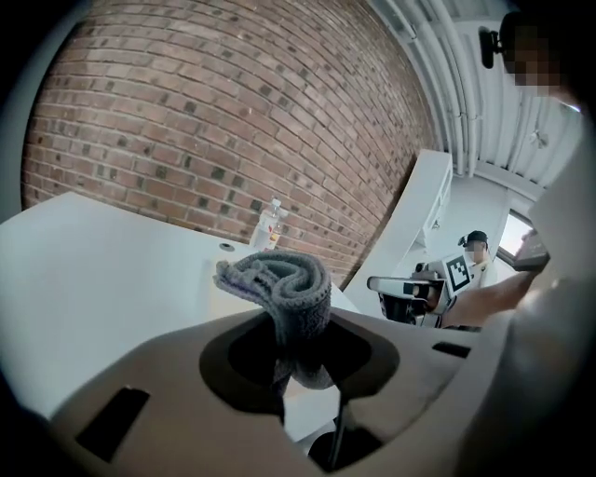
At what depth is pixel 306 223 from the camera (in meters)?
0.72

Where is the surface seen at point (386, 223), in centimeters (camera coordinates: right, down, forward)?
(80.7, -13.6, 113.1)

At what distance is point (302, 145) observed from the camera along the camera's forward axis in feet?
1.74

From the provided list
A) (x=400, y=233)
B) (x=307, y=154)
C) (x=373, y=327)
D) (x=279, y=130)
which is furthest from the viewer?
(x=400, y=233)

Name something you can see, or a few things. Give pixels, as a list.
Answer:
- cloth (278, 287)

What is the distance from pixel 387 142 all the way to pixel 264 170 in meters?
0.84

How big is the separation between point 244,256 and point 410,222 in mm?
1097

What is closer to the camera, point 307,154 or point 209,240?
point 209,240

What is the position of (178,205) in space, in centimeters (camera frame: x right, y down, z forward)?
(-43.0, -12.0, 41.8)

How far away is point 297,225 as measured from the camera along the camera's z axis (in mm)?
706

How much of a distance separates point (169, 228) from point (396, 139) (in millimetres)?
1374

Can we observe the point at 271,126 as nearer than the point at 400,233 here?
Yes

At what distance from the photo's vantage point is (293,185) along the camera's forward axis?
0.60m

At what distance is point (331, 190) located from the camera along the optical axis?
0.70m

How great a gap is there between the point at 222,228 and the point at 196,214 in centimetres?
11.6

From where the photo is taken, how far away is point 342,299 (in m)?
0.54

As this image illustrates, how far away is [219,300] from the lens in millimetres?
283

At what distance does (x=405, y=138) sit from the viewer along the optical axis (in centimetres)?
78.7
